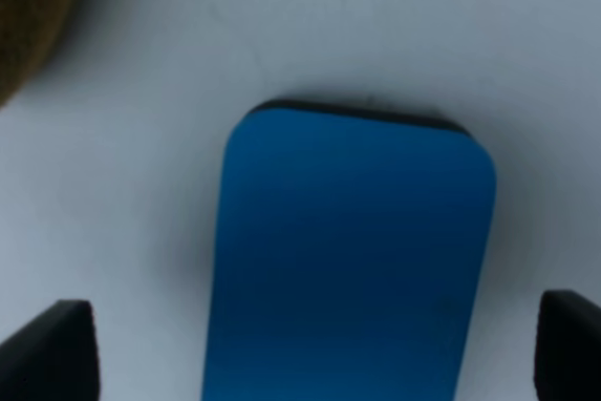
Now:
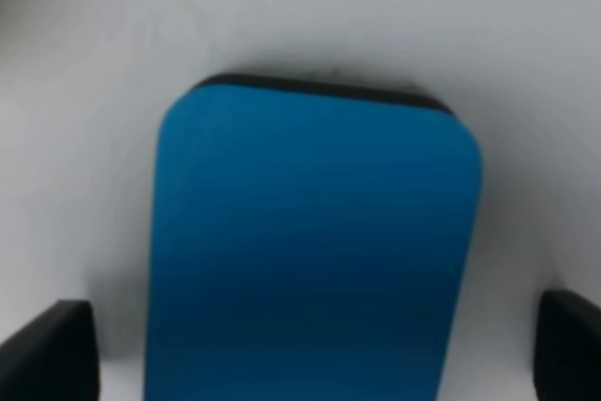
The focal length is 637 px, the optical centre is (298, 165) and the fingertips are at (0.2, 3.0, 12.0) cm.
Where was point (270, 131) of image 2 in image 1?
[316, 148]
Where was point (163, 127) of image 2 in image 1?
[228, 145]
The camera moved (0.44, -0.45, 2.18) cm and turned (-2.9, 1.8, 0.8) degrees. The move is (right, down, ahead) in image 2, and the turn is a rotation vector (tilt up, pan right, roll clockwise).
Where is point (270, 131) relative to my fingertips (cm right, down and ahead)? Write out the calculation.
In image 1: (316, 148)
Lens distortion: small
Without the rotation = (316, 148) rotated by (2.9, -1.8, -0.8) degrees = (296, 116)
Disparity in x = 296 - 270 = 26 px
Pixels from centre = 296 - 298 = -2 px
Depth = (focal length · move right - pixels from centre · move ahead) / disparity = (637 · 0.44 - (-2) · 2.18) / 26 = (280.28 - (-4.36)) / 26 = 284.64 / 26 = 10.9 cm
Right of the camera = (x - centre x) · depth / focal length = (270 - 298) · 10.9 / 637 = -0.5 cm
Down from the camera = (y - centre y) · depth / focal length = (131 - 165) · 10.9 / 637 = -0.6 cm
From the fingertips = (right, down, depth) - fingertips = (-0.5, -0.6, 10.9) - (0.2, 3.0, 12.0) = (-0.7, -3.6, -1.1) cm
Between the fingers? no
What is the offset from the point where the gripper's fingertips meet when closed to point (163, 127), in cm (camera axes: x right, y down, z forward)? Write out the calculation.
In image 1: (228, 145)
Lens distortion: small
Without the rotation = (228, 145) rotated by (2.9, -1.8, -0.8) degrees = (207, 114)
Disparity in x = 207 - 163 = 44 px
Pixels from centre = 207 - 298 = -91 px
Depth = (focal length · move right - pixels from centre · move ahead) / disparity = (637 · 0.44 - (-91) · 2.18) / 44 = (280.28 - (-198.38)) / 44 = 478.66 / 44 = 10.9 cm
Right of the camera = (x - centre x) · depth / focal length = (163 - 298) · 10.9 / 637 = -2.3 cm
Down from the camera = (y - centre y) · depth / focal length = (127 - 165) · 10.9 / 637 = -0.7 cm
From the fingertips = (right, down, depth) - fingertips = (-2.3, -0.7, 10.9) - (0.2, 3.0, 12.0) = (-2.5, -3.7, -1.1) cm
Between the fingers? no
